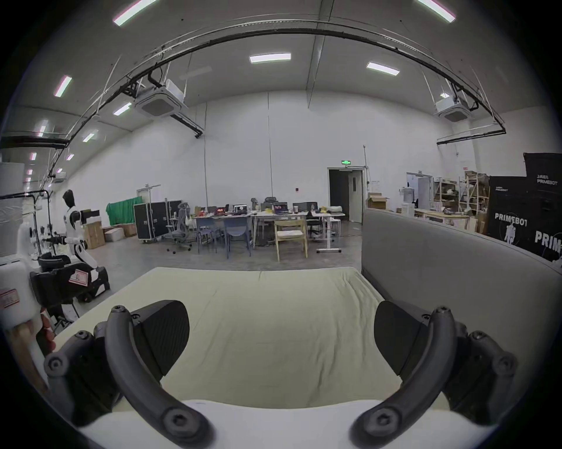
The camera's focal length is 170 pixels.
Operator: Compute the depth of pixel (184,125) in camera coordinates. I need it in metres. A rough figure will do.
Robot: Around 5.58 m.
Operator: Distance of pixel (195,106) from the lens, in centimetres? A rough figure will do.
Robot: It's about 543 cm away.
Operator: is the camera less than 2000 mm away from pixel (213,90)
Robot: no
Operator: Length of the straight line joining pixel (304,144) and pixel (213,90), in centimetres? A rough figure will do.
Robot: My estimate is 425 cm.
